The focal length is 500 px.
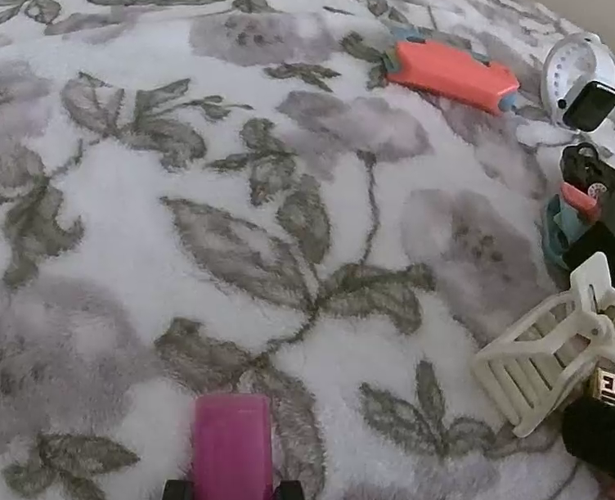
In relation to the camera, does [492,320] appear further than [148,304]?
Yes

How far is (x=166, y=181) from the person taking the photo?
6.67 inches

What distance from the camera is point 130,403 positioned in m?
0.12

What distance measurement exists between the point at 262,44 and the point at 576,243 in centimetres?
16.5

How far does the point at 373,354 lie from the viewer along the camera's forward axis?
14.7 cm

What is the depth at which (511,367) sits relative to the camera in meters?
0.15

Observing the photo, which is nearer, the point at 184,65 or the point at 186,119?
the point at 186,119

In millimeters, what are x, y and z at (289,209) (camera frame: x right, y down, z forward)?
(-6, -14, 173)

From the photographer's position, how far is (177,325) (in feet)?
0.45

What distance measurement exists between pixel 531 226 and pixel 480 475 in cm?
11.4

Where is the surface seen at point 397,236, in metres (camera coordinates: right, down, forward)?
(0.032, -0.006, 0.179)

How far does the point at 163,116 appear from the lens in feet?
0.62

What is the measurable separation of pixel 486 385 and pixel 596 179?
0.408ft

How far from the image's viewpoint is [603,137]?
280mm

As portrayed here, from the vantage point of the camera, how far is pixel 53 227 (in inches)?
5.84

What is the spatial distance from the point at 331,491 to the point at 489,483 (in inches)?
2.01

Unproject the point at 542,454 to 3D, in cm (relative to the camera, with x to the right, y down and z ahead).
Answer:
(8.0, 6.1, 14.2)

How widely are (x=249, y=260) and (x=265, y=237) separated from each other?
1.1 cm

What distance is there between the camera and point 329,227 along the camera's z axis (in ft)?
0.57

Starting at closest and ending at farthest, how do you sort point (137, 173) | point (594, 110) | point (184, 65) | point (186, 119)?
1. point (137, 173)
2. point (186, 119)
3. point (184, 65)
4. point (594, 110)

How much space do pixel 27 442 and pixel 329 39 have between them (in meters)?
0.23

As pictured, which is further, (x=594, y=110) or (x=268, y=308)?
(x=594, y=110)

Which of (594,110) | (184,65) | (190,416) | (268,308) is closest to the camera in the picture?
(190,416)
